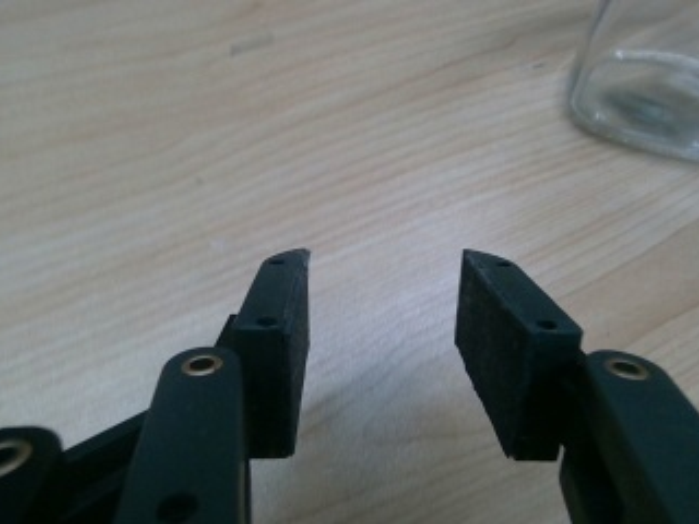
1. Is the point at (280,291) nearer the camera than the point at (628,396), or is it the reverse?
point at (628,396)
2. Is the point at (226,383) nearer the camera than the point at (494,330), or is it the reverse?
point at (226,383)
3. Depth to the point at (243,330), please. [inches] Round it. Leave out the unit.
3
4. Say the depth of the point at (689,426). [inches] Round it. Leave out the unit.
2
